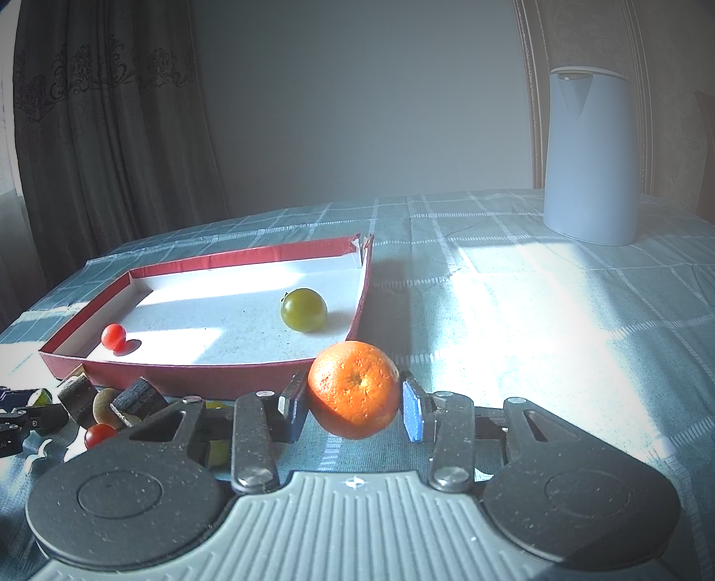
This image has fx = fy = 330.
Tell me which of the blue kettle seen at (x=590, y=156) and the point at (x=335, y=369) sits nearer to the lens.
the point at (x=335, y=369)

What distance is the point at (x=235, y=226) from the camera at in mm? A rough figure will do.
~627 mm

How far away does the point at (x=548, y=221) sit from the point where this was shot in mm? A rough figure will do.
~413 mm

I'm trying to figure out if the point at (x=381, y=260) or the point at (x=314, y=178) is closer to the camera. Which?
the point at (x=381, y=260)

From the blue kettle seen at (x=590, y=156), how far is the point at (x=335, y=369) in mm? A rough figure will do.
~409 mm

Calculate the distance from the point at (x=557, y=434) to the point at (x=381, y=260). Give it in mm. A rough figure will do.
~309 mm

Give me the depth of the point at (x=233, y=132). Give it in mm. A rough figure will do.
~1209 mm

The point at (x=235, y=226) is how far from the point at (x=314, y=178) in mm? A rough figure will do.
~663 mm

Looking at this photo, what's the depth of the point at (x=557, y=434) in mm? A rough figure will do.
~67 mm

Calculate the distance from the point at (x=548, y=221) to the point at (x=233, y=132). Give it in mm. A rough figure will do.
~1252 mm

